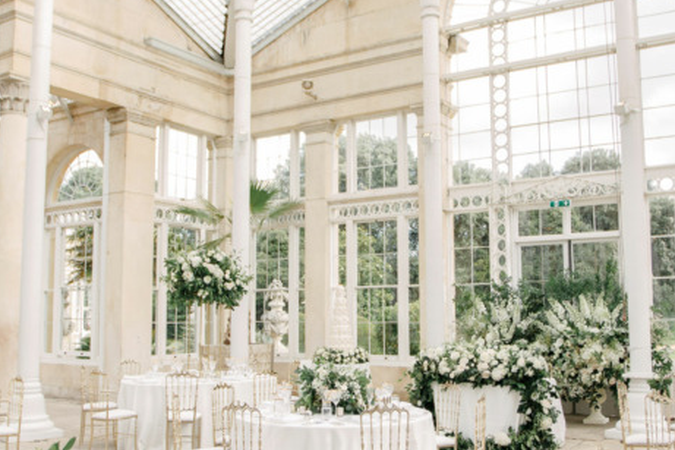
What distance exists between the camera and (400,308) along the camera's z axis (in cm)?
1317

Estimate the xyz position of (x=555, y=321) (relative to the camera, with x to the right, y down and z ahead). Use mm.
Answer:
(3318, 1475, 10968)

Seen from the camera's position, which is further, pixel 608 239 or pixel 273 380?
pixel 608 239

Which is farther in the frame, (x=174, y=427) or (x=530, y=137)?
(x=530, y=137)

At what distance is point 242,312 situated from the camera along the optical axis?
35.6ft

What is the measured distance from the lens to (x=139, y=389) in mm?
8953

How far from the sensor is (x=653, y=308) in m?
11.1

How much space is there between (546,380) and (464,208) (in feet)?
16.1

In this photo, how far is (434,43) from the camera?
10.9 m

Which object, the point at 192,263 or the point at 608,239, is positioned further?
the point at 608,239

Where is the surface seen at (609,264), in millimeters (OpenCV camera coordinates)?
(4328, 637, 11470)

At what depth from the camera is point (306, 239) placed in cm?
1424

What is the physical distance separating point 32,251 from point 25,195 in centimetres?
77

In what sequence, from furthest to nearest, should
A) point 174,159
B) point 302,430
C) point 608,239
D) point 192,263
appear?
1. point 174,159
2. point 608,239
3. point 192,263
4. point 302,430

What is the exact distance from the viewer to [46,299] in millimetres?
14574

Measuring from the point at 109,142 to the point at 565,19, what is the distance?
335 inches

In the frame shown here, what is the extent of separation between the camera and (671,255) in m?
10.9

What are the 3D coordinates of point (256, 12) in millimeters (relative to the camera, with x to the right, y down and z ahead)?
(-1641, -4361, 15320)

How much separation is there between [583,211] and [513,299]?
1880 millimetres

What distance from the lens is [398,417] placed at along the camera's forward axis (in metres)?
5.52

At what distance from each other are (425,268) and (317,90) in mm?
4465

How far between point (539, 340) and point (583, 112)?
4000 millimetres

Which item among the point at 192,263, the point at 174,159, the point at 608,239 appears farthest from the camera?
the point at 174,159
